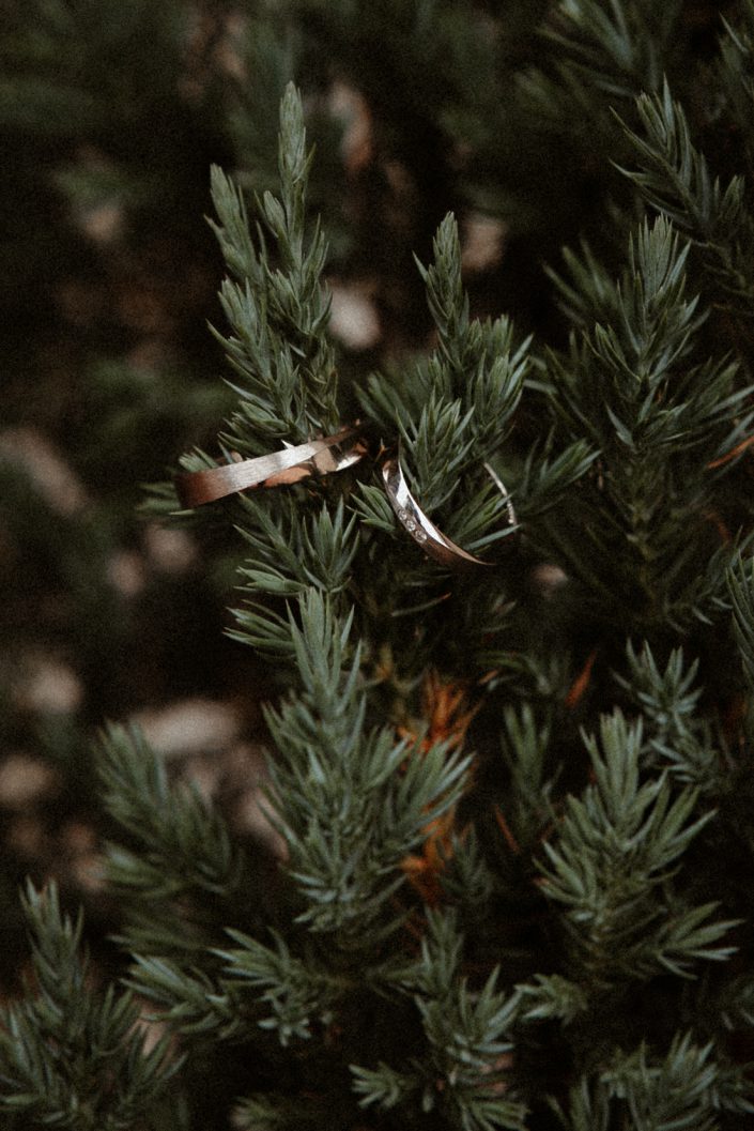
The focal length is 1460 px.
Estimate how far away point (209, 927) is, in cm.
18.9
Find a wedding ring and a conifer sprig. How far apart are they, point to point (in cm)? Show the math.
Wedding ring: at (271, 469), depth ~ 15.8 cm
Conifer sprig: at (276, 305), depth ~ 15.8 cm
Offset across the image ~ 1.8 cm
Depth offset = 15.8 - 15.8 = 0.0 cm
Distance = sqrt(offset across the image**2 + depth offset**2) = sqrt(1.8**2 + 0.0**2) = 1.8 cm
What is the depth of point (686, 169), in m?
0.163
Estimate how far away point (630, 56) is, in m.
0.179
